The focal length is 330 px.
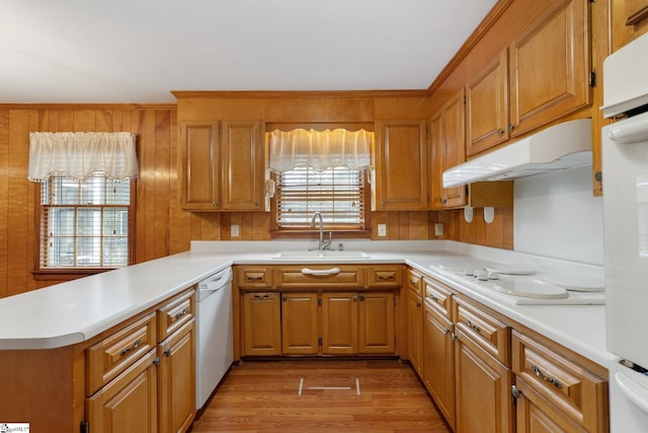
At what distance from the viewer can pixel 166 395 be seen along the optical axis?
1.53m

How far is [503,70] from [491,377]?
4.92 ft

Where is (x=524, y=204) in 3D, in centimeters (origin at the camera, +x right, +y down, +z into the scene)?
(124, -8, 205)

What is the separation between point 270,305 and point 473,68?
7.40 feet

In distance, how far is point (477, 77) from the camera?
2.06 metres

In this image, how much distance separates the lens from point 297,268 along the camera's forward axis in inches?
105

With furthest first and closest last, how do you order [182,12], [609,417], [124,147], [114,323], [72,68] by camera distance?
[124,147], [72,68], [182,12], [114,323], [609,417]

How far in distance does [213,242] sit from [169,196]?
26.9 inches

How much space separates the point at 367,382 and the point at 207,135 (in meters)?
2.43

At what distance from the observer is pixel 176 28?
2049 millimetres

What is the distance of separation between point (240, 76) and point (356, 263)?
5.85ft

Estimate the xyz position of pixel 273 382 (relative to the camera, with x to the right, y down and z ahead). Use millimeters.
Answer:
(-366, 1212, 2424)

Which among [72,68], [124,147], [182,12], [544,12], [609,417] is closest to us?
[609,417]

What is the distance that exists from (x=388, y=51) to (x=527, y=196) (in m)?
1.34

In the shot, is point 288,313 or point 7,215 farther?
point 7,215

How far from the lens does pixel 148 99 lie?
323cm

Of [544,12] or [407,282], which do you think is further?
[407,282]

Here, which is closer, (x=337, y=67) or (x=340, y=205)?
(x=337, y=67)

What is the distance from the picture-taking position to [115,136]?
3301 millimetres

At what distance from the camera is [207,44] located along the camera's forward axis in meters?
2.23

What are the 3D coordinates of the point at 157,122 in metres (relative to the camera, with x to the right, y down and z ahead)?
(-1.69, -0.95, 3.37)

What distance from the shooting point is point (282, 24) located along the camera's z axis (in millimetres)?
2018

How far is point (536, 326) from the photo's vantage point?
99cm
